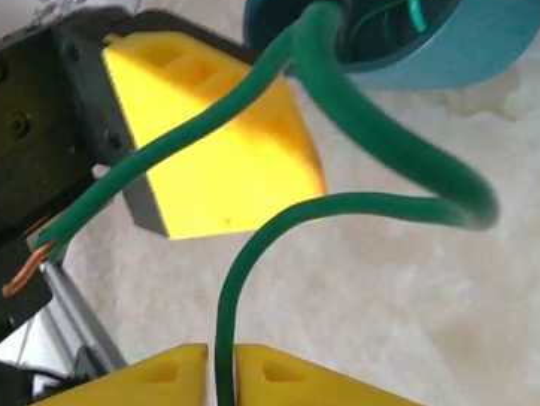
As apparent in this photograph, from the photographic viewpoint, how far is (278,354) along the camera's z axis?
87 mm

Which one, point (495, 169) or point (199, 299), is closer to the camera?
point (495, 169)

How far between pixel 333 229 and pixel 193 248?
0.16 meters

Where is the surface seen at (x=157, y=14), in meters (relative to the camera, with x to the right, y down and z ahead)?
(-0.030, -0.050, 0.151)

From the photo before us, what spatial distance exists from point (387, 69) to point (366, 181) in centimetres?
9.9

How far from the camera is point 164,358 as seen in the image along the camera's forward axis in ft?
0.28

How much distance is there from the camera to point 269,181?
0.12m

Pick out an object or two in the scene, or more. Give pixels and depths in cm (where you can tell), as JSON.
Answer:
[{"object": "teal tray", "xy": [487, 41], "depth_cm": 23.7}, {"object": "thin green cable", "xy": [397, 206]}]

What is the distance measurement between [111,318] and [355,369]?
0.33 m

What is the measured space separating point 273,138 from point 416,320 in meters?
0.20

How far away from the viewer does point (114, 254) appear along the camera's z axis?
23.44 inches

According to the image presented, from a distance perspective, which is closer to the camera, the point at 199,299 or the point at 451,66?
the point at 451,66

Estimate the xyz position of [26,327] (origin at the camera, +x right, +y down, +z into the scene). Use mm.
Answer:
(-322, 164, 762)

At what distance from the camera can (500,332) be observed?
0.25 metres

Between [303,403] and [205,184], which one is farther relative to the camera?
[205,184]

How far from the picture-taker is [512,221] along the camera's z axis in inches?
10.12

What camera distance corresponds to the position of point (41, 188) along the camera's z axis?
0.502 feet

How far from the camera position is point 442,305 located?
0.912ft
